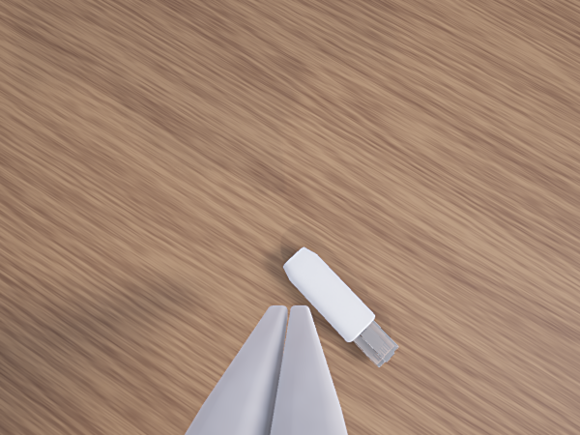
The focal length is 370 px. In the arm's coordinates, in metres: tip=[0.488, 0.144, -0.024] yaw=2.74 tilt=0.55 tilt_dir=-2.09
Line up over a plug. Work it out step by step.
Plug: at (339, 305)
Going straight down, the gripper lands at: (290, 313)
Error right in the picture ≈ 0.020 m
Error up in the picture ≈ 0.002 m
Picture right, in the arm's axes = (cos(yaw), sin(yaw)) = (cos(2.74), sin(2.74)) = (-0.920, 0.391)
Picture up, in the arm's axes = (-sin(yaw), cos(yaw)) = (-0.391, -0.920)
Move = error right · picture right + error up · picture up = 0.020 · (-0.920, 0.391) + 0.002 · (-0.391, -0.920) = (-0.019, 0.006) m
Target = tip + move = (0.488, 0.144) + (-0.019, 0.006) = (0.469, 0.150) m
Distance to move = √((-0.019)² + 0.006²) = 0.01992 m
Lined up before the move (within 0.02 m)? 0.01992 < 0.02, so yes
